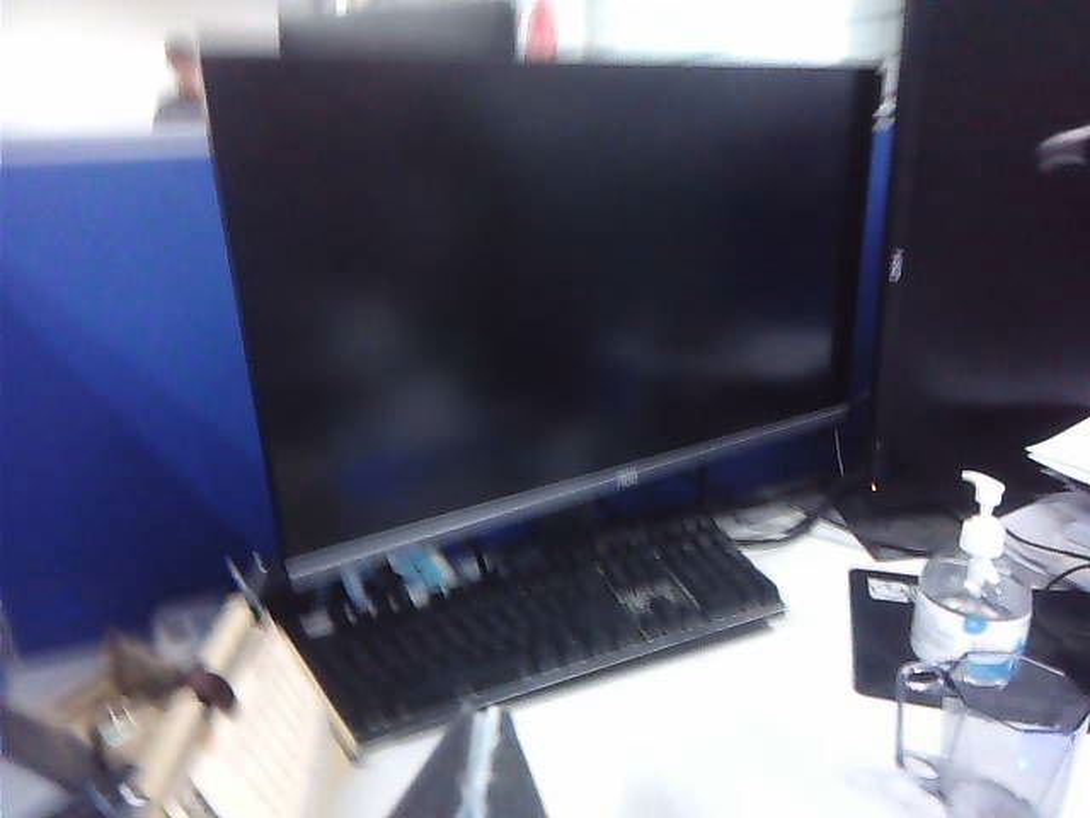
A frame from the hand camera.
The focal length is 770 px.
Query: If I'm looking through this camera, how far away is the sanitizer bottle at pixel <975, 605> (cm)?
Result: 61.9 cm, roughly.
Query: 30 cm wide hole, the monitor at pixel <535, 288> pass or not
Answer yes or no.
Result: No
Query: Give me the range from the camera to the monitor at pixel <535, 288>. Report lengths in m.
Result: 0.625 m or so.
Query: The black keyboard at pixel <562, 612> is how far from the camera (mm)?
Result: Roughly 685 mm.
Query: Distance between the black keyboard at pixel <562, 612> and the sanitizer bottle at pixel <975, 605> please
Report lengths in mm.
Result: Somewhere around 335 mm.
